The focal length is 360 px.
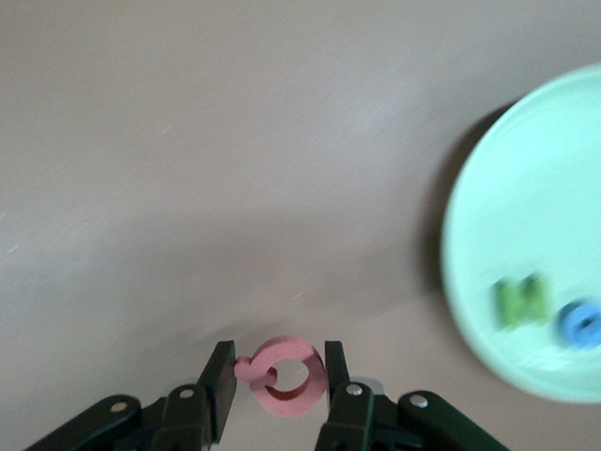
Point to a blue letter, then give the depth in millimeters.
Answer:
(584, 323), 238 millimeters

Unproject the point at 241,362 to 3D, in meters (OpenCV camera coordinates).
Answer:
(-0.026, 0.057, 0.153)

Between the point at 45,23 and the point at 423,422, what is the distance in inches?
10.61

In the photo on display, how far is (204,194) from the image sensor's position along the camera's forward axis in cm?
22.1

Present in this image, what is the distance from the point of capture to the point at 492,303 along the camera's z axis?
0.760ft

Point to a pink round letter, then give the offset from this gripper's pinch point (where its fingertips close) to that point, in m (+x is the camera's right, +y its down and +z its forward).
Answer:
(285,405), offset (0.003, 0.016, -0.011)

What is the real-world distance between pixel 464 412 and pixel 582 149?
0.188m

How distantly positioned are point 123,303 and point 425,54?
0.789 ft

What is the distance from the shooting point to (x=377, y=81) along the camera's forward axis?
0.723ft

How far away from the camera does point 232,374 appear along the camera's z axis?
15.1 cm

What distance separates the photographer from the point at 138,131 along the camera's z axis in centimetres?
21.5

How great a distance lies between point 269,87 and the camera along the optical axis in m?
0.217

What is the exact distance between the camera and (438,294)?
0.770ft

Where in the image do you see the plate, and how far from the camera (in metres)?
(527,215), 0.230 metres

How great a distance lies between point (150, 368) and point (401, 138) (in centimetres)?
21.4

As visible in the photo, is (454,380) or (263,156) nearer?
(263,156)

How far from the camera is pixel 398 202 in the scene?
228 millimetres

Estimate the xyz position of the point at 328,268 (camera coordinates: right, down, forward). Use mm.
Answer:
(16, 26, 229)

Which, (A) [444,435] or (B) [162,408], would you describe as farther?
(B) [162,408]
